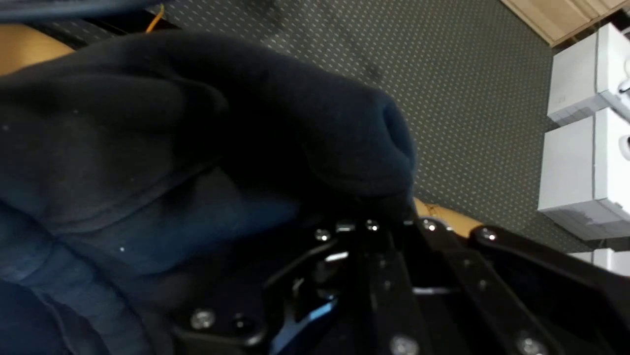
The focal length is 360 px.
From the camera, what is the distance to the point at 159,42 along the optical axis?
0.141 metres

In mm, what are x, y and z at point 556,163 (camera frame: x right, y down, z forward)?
(1025, -62, 1546)

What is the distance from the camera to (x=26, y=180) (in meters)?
0.131

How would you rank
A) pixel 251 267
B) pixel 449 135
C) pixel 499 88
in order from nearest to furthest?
pixel 251 267, pixel 449 135, pixel 499 88

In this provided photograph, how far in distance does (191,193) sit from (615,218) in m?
1.739

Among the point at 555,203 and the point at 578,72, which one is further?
the point at 578,72

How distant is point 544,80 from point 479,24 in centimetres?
45.8

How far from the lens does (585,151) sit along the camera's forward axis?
1480mm

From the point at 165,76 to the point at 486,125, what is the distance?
154.3 centimetres

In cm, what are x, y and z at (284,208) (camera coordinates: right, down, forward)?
(-1.3, 1.2, 14.8)

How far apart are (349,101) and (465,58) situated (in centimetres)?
158.8

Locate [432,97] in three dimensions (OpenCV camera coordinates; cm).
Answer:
(43.9, -30.8, 137.5)

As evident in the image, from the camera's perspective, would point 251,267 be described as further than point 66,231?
No

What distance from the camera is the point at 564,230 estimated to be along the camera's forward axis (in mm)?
1540

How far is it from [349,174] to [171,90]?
0.077 metres

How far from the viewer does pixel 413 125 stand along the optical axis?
1.303 m

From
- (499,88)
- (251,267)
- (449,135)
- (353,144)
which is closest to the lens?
(251,267)

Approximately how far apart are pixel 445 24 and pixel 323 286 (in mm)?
1629

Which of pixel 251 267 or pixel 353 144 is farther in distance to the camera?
pixel 353 144

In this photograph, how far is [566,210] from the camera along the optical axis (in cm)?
145.0

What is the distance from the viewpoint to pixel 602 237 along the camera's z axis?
1.512 meters

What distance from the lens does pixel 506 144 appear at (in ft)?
4.949

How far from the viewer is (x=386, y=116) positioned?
136 millimetres
